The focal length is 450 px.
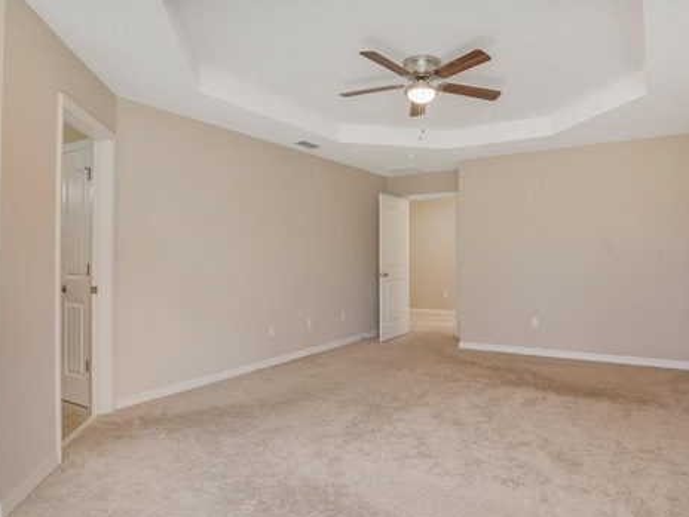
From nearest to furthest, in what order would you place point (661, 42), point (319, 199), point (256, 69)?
1. point (661, 42)
2. point (256, 69)
3. point (319, 199)

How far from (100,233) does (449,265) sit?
6572 mm

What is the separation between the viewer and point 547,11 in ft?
8.25

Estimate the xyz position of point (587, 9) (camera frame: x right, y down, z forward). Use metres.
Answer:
(1.44, -1.47, 2.46)

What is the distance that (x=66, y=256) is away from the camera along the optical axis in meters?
4.00

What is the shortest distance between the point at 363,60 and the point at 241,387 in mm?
3037

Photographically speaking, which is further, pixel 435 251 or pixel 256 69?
pixel 435 251

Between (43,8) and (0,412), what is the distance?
80.4 inches

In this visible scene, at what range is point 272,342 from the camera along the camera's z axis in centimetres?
512

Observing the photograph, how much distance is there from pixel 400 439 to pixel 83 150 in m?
3.31

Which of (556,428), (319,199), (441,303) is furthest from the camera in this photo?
(441,303)

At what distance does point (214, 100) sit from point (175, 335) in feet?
6.78

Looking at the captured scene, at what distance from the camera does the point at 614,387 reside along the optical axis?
12.7 ft

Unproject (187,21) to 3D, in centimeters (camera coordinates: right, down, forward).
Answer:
(-96, -148, 288)

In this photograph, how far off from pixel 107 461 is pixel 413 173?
5168 millimetres

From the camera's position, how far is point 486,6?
251 cm

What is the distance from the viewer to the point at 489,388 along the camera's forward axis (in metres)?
3.98

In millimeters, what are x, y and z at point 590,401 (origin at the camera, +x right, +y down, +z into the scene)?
(2023, 1177, 3514)

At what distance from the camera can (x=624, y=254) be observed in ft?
15.3

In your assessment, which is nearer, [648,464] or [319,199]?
[648,464]

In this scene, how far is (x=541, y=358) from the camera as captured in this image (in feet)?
16.4

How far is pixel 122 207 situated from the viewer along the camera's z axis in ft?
12.6

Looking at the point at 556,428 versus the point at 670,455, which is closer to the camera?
the point at 670,455
